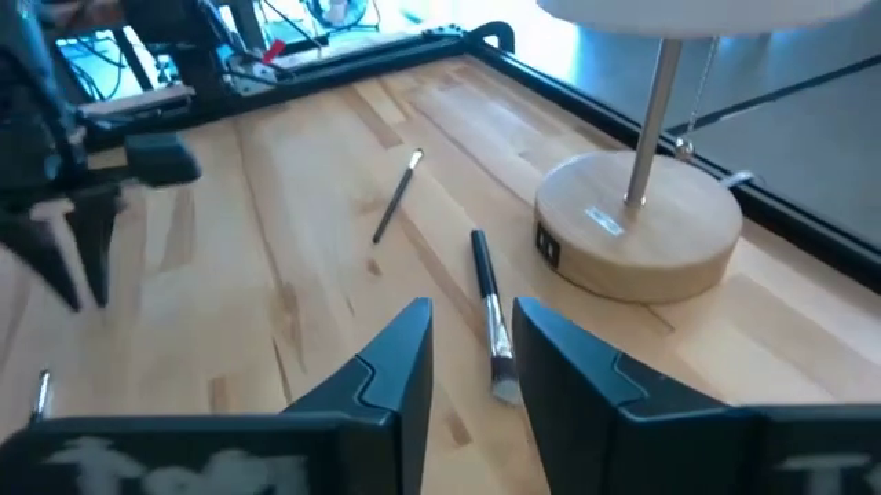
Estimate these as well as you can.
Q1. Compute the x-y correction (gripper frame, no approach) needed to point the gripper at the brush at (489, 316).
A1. 2.1 cm right / 8.8 cm down

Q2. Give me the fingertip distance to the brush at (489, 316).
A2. 18.0 cm

